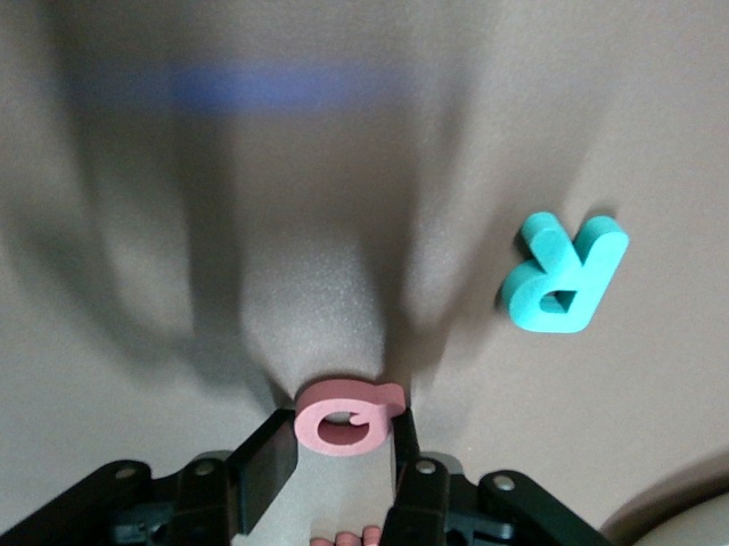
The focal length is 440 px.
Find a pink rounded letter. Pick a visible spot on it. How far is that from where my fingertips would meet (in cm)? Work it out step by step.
Where the fingertips would meet: pixel (340, 444), depth ≈ 16.4 cm
Pink rounded letter: pixel (373, 404), depth ≈ 14.1 cm
Forward = object depth − fingertip depth = 14.1 − 16.4 = -2.3 cm
Right of the fingertips ≈ 1.2 cm
Down from the fingertips ≈ -2.2 cm
Straight-line distance = √(forward² + right² + down²) = √((-2.3)² + 1.2² + (-2.2)²) = 3.4 cm
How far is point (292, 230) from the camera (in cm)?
11.1
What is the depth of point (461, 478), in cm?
12.2
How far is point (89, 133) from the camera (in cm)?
9.4
